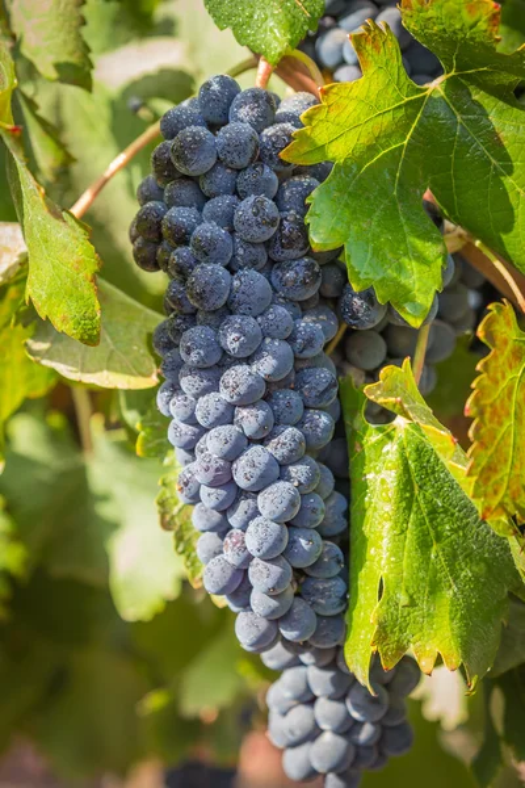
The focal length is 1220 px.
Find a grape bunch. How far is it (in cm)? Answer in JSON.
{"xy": [336, 715], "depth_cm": 38.0}
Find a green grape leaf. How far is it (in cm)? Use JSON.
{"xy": [418, 540], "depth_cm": 35.0}
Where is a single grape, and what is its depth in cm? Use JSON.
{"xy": [194, 150], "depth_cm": 33.8}
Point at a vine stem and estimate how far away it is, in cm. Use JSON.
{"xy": [135, 150], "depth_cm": 39.1}
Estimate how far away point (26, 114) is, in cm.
44.1
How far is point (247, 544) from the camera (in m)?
0.337
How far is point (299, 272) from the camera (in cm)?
34.1
